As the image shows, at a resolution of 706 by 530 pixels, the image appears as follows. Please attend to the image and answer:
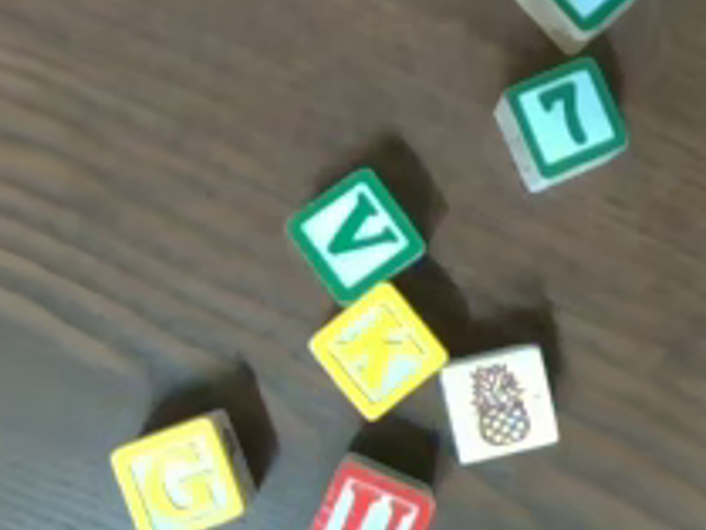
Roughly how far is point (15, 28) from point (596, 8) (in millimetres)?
180

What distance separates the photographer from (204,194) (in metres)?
0.358

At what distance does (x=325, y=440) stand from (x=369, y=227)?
0.073m

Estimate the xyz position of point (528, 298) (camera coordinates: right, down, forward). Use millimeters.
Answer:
(57, 11, 352)

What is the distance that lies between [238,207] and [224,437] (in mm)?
75

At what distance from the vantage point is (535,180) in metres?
0.337

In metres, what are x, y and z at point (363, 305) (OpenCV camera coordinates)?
(0.004, 0.012, 0.323)

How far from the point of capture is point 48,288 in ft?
1.176

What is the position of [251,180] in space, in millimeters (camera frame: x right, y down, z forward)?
(-30, -26, 358)

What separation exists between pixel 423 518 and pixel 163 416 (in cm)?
9.0

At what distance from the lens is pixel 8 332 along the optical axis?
0.358 metres

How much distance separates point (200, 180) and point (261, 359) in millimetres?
59

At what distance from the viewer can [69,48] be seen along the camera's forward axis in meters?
0.363

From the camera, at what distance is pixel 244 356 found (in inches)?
13.97

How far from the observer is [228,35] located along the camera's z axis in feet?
1.186

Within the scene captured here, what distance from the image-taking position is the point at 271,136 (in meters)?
0.359

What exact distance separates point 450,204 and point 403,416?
0.229 ft

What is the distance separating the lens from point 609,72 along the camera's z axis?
0.356 metres
